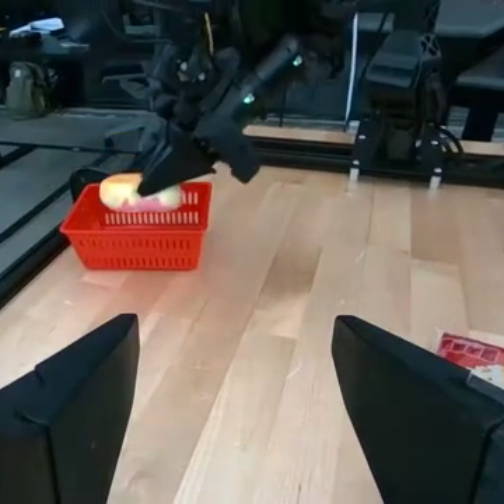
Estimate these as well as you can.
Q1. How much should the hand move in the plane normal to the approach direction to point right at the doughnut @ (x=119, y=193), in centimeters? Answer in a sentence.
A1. The in-plane displacement from the gripper axis to the doughnut @ (x=119, y=193) amounts to 8.7 centimeters left and 4.2 centimeters down.

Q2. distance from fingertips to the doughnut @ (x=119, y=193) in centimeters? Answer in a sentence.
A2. The Euclidean distance from the gripper fingertips to the doughnut @ (x=119, y=193) is 37.3 centimeters.

